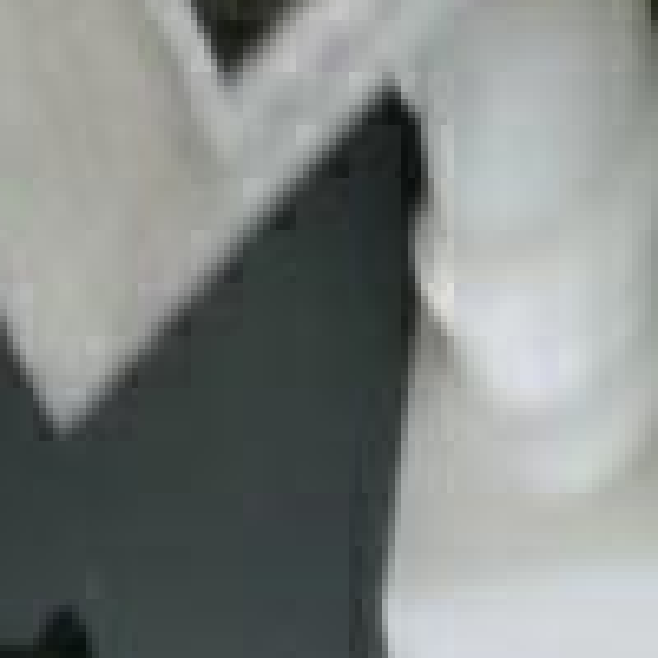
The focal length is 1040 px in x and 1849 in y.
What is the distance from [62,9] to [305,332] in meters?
0.044

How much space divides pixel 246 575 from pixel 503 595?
0.048m

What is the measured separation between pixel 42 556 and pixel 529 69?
74mm

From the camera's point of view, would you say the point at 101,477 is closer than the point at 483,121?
No

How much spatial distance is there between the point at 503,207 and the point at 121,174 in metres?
0.028

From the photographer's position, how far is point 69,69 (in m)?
0.075

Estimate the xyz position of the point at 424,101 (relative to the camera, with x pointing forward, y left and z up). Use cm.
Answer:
(8.3, -0.8, 1.0)

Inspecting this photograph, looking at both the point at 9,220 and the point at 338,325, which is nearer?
the point at 9,220

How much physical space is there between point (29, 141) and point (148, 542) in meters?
0.052

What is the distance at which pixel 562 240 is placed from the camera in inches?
3.10

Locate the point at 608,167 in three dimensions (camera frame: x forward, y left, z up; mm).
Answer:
(78, -22, 7)

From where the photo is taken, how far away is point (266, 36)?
0.236 feet

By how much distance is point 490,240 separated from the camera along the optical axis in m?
0.081

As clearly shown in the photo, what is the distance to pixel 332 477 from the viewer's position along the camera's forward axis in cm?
11.8

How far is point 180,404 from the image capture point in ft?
0.388

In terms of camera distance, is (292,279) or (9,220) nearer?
(9,220)

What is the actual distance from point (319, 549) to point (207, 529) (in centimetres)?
1.3

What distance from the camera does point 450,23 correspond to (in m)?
0.077

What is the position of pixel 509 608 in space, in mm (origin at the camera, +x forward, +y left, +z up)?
(81, -14, -12)

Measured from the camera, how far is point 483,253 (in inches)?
3.19

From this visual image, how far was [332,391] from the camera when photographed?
4.51 inches
